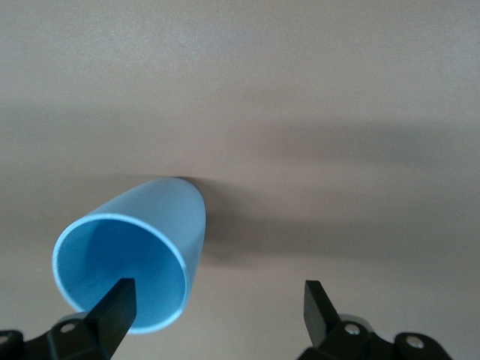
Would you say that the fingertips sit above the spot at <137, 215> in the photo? no
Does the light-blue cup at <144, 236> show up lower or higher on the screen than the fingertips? higher
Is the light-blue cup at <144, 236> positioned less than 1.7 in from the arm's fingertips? no
